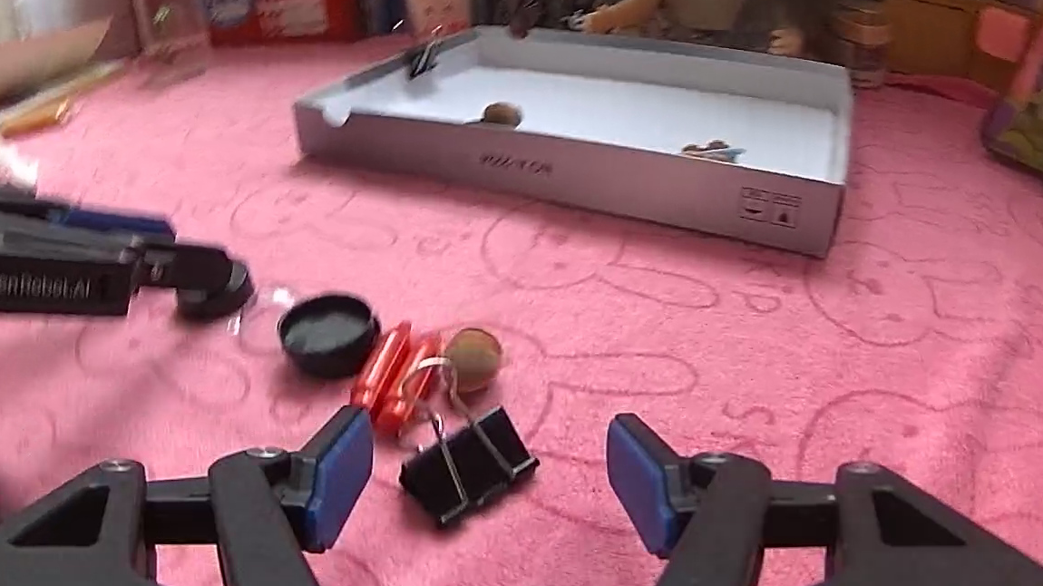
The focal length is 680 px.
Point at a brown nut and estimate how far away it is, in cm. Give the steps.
Position in the image: (474, 358)
Edges: (465, 329), (485, 389)
Apparent size = √((485 − 465)² + (389 − 329)²) = 63 px
Physical size ≈ 2.0 cm
Depth = focal length × physical size ÷ apparent size = 680 × 2.0 ÷ 63 = 21.6 cm
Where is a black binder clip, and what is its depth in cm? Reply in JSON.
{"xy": [465, 473], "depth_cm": 17.3}
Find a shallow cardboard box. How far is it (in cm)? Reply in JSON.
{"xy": [588, 172], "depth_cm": 30.8}
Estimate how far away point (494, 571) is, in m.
0.157
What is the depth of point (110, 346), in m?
0.243
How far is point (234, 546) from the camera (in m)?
0.068
